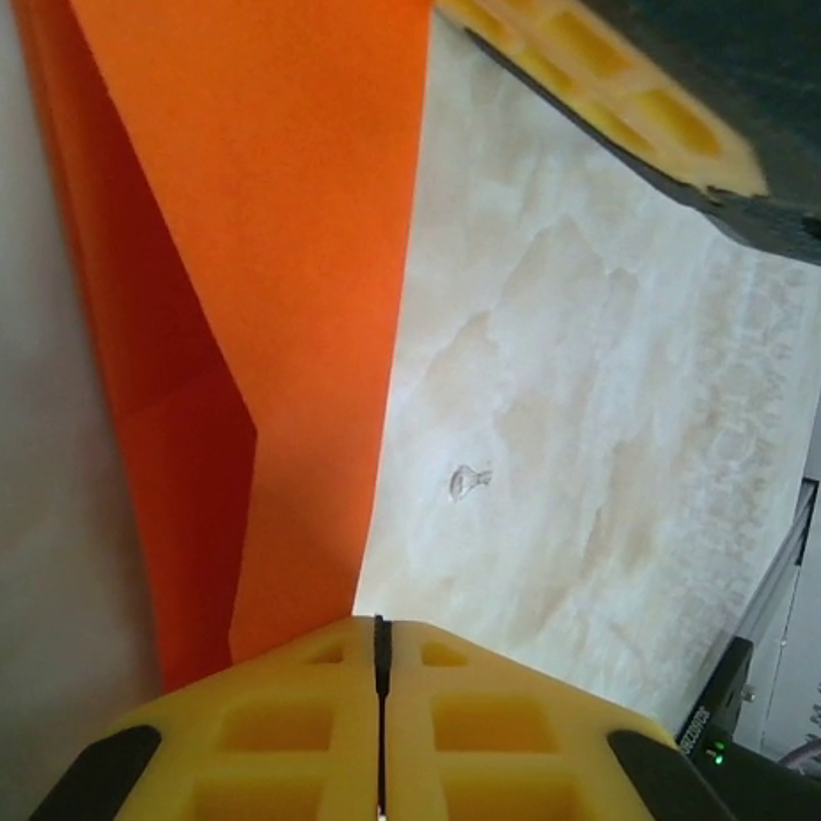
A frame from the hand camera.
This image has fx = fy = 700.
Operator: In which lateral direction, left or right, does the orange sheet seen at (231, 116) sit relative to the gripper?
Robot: left
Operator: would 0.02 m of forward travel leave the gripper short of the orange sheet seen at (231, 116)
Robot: no
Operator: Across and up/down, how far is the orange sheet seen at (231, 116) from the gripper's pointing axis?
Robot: left 0.016 m; up 0.067 m
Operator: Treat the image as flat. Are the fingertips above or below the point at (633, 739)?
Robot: above
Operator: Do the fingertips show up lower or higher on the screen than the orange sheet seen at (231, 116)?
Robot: lower
